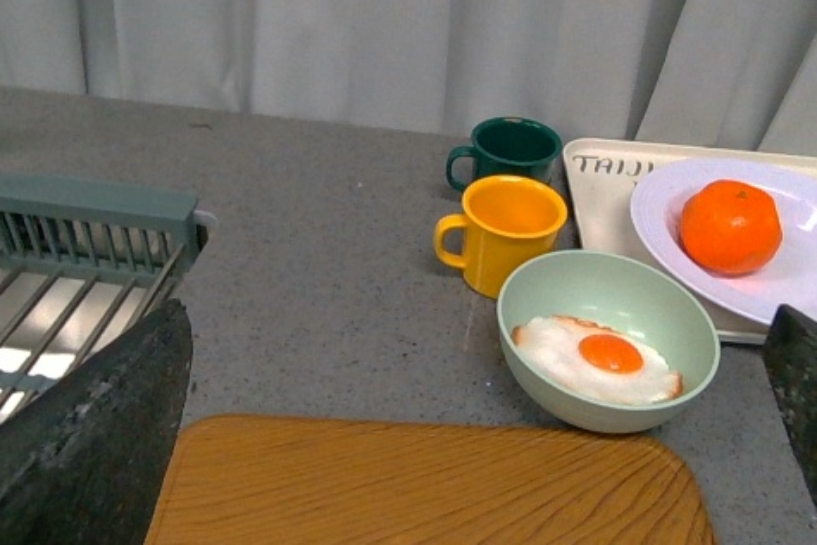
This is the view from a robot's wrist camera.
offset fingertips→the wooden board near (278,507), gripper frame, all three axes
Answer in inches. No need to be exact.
Head 3 inches to the left, 10 inches down and 6 inches forward.
